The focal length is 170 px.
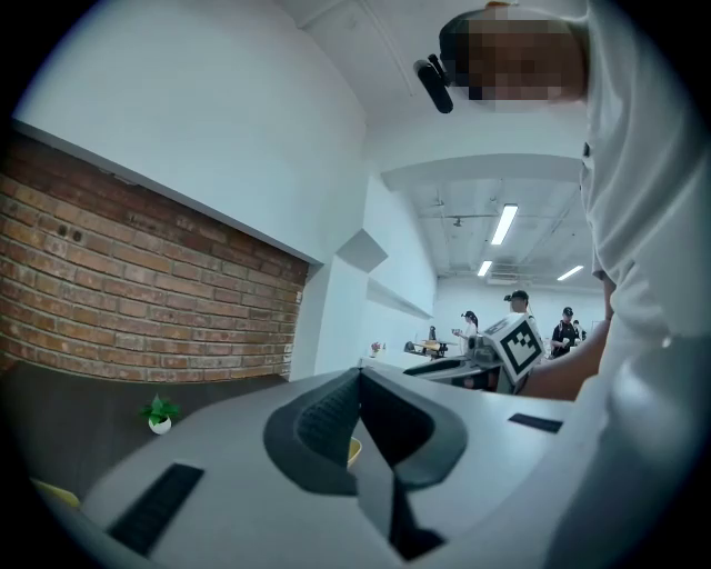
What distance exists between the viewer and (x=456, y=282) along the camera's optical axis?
492.4cm

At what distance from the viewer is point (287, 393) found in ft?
0.24

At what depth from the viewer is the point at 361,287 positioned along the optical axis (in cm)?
116.4

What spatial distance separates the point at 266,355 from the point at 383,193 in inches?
49.05

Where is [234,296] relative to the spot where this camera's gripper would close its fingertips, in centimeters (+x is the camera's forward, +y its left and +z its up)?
(54.0, 53.8, 0.6)

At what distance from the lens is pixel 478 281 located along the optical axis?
181.04 inches

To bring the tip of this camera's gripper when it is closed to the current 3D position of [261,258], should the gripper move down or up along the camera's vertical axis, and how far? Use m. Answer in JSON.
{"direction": "up", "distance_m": 0.186}

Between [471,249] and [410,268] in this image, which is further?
[471,249]

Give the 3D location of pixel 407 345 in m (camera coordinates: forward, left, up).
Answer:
(3.073, -1.012, -1.157)

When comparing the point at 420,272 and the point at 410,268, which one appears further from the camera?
the point at 420,272

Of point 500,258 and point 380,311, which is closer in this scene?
point 380,311

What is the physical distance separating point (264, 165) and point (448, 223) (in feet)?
10.77

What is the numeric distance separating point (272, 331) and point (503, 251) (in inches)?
195.57

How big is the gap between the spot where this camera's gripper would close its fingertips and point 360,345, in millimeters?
1585

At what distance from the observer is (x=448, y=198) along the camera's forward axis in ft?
7.48

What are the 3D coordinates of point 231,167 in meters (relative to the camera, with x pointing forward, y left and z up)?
(0.463, 0.459, 0.442)

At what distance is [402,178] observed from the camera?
41.12 inches

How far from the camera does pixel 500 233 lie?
229.7 cm

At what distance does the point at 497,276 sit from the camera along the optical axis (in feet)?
13.87

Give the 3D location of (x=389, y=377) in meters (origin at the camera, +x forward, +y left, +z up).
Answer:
(0.096, -0.021, -0.057)

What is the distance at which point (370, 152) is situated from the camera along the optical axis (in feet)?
3.71

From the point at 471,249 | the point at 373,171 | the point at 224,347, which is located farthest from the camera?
the point at 471,249

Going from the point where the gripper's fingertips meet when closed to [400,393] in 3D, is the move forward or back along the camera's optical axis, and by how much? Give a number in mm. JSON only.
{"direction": "back", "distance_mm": 35}

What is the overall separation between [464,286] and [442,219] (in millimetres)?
3058

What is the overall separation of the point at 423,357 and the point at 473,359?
78.71 inches

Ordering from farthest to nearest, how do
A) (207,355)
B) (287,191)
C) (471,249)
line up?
(471,249)
(287,191)
(207,355)

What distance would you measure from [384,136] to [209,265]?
4.986 feet
